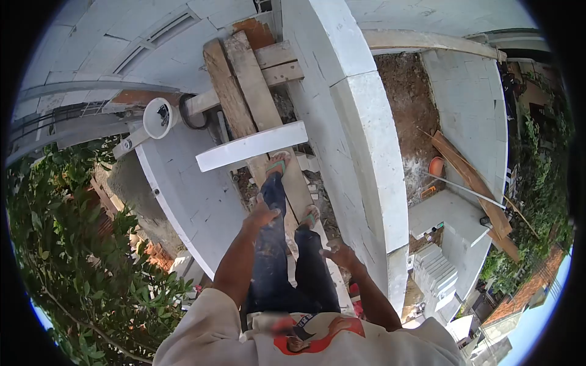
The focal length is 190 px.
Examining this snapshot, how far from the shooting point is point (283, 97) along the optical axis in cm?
285.0

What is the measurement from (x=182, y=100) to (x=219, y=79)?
0.33m

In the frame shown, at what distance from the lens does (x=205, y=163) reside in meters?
0.91

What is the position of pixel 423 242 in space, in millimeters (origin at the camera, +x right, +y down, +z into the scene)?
(3188, 1489, 3647)

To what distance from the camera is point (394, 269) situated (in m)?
0.62

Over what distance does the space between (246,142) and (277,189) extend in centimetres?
27.2

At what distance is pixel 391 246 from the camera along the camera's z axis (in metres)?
0.57

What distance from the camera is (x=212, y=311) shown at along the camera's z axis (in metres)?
0.21

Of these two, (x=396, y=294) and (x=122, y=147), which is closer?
(x=396, y=294)

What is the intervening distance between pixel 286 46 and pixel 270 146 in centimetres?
65.9

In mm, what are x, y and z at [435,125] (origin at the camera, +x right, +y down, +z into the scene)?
(2703, -1084, 2724)

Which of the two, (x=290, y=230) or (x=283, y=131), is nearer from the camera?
(x=283, y=131)

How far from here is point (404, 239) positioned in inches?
22.19

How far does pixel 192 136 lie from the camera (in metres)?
1.82

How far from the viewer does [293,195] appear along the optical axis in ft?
3.81

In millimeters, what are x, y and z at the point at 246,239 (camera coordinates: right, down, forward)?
(-122, 149, 457)

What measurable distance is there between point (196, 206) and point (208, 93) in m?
1.21

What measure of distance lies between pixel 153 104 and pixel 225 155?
68.5cm

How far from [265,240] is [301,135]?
0.52 m

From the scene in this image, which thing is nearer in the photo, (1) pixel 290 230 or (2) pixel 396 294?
(2) pixel 396 294

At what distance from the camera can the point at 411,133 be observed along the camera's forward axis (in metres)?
2.73
